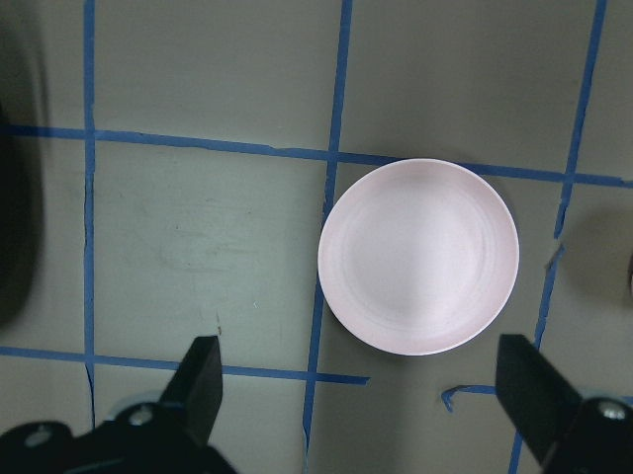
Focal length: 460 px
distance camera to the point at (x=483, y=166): 462 mm.
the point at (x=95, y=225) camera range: 467 mm.
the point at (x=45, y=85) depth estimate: 440 mm.
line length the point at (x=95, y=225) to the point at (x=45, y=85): 141 mm.
